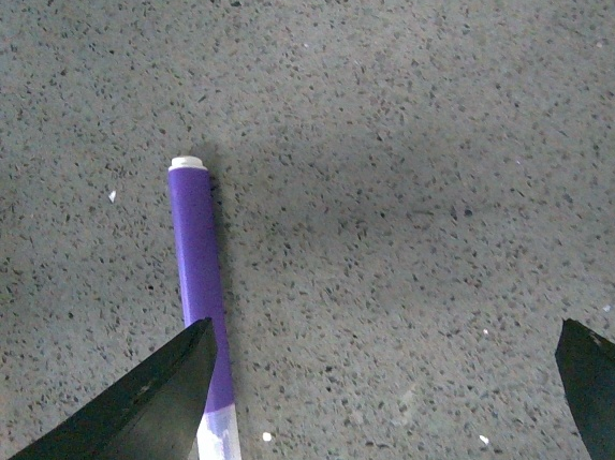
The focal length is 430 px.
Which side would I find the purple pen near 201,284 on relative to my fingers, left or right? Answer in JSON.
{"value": "left"}
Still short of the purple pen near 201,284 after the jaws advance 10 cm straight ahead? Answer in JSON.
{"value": false}
